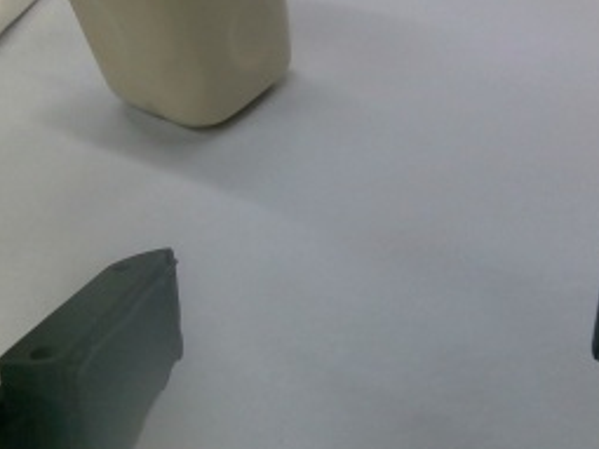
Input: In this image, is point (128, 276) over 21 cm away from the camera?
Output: no
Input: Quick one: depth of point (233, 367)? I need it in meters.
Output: 0.170 m
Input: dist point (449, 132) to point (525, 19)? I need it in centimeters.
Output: 12.9 cm
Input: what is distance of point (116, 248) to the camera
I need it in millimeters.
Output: 213 mm
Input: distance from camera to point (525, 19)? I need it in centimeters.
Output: 31.3 cm
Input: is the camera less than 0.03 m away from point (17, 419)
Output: no
